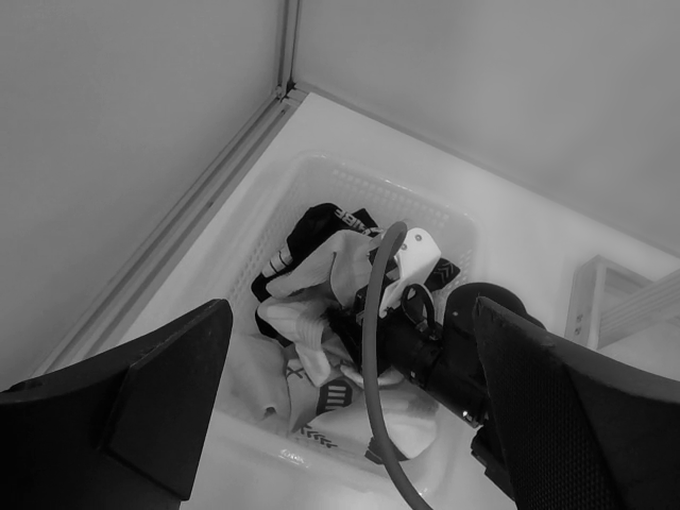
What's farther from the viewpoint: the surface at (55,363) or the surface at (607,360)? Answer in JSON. {"result": "surface at (55,363)"}
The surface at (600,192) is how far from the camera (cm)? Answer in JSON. {"result_cm": 71.9}
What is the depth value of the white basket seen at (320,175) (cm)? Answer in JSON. {"result_cm": 54.6}
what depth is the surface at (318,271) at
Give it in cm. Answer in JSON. {"result_cm": 41.7}
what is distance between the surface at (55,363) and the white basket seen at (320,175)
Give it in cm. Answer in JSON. {"result_cm": 38.6}
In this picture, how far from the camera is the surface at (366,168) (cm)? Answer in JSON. {"result_cm": 53.9}
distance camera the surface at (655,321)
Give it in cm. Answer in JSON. {"result_cm": 47.3}
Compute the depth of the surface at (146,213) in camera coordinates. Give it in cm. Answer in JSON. {"result_cm": 55.8}
